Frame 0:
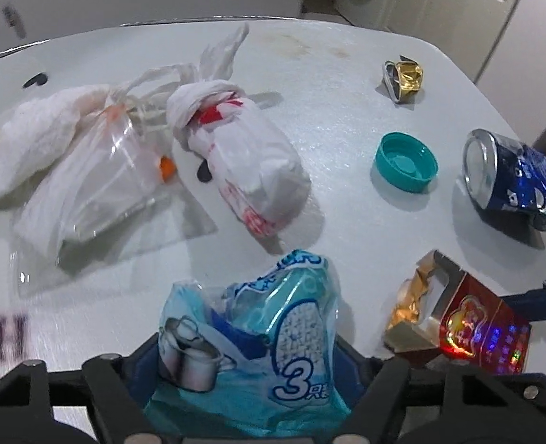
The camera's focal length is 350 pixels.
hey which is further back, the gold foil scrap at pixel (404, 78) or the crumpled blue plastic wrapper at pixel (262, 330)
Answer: The gold foil scrap.
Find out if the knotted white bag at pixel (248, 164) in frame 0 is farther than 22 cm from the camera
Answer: No.
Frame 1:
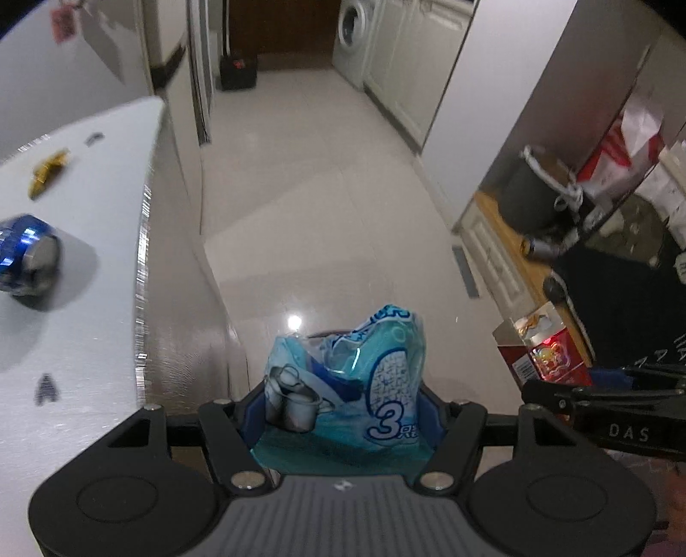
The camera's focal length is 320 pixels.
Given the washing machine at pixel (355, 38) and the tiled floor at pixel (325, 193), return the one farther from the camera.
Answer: The washing machine.
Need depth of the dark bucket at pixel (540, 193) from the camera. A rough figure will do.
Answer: ~84 cm.
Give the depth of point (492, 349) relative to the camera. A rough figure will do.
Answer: ~108 cm.
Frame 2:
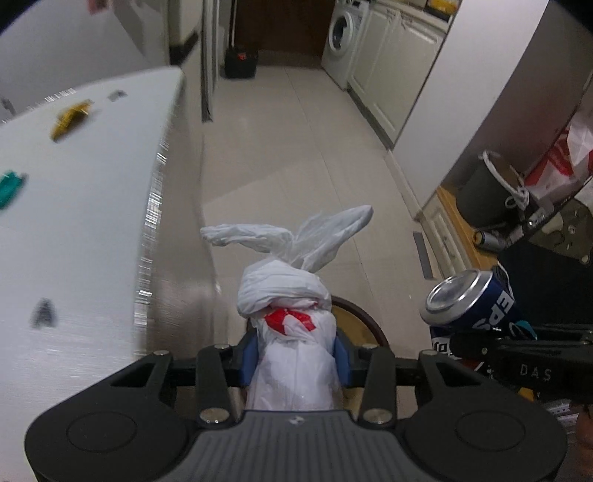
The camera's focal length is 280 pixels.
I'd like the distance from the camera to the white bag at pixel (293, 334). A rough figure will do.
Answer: ~12 cm.
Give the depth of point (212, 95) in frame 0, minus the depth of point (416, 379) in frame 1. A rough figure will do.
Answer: 10 cm.
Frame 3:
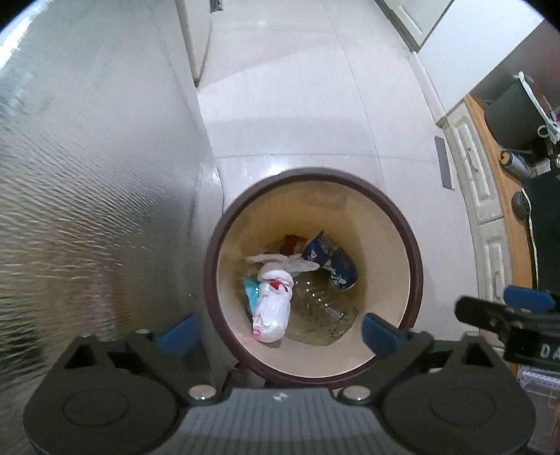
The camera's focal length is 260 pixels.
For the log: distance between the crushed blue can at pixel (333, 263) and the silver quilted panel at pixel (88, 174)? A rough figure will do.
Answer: ~36 cm.
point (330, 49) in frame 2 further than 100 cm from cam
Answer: Yes.
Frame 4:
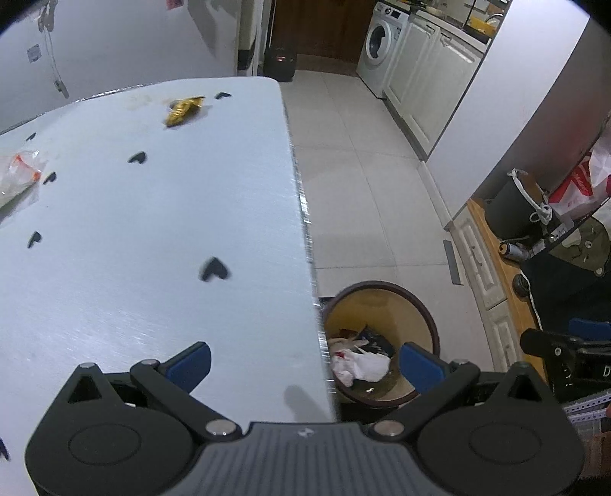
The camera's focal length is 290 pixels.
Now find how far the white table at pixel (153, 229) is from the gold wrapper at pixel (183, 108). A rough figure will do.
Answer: ~21 cm.
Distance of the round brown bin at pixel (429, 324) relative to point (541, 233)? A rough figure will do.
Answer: ~96 cm.
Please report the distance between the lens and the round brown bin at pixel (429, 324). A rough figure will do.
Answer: ~53 cm.
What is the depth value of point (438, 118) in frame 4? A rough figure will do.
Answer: ~132 cm.
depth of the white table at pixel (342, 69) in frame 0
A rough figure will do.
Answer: ~34 cm.
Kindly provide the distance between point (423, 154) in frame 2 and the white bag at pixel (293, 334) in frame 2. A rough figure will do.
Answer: ~134 cm.
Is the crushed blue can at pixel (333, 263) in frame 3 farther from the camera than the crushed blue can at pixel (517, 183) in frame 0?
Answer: Yes.
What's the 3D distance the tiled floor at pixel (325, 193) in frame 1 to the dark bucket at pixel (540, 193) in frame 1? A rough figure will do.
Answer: ~86 cm.
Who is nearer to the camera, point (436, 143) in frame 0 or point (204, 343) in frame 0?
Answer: Point (204, 343) in frame 0.
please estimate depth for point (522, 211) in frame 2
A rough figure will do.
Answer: ~81 cm.
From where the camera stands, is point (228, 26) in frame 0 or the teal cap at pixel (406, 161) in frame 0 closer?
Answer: The teal cap at pixel (406, 161) in frame 0.
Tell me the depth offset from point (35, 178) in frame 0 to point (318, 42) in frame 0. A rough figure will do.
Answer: ~19 cm.
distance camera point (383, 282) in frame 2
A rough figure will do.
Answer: ~109 cm.
